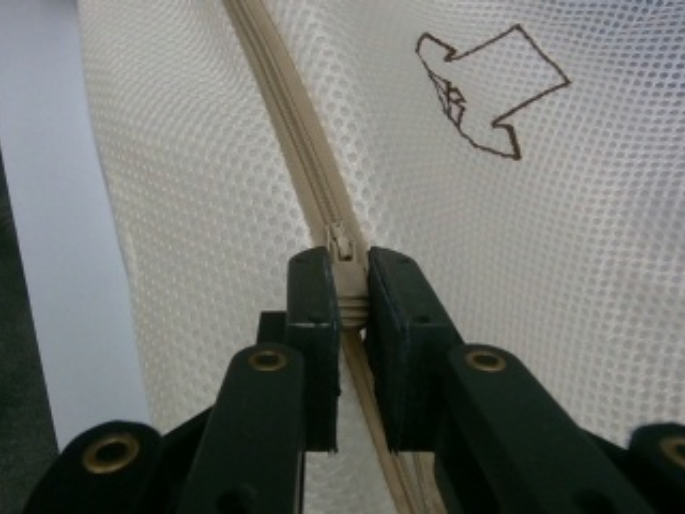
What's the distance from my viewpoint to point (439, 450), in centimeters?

around 7.5 centimeters

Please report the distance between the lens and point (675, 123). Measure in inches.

around 7.3 inches

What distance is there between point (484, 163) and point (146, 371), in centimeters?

around 13.8 centimeters

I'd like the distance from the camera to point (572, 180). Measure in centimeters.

around 17.8 centimeters

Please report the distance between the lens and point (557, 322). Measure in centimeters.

around 15.9 centimeters

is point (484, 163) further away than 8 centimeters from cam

yes

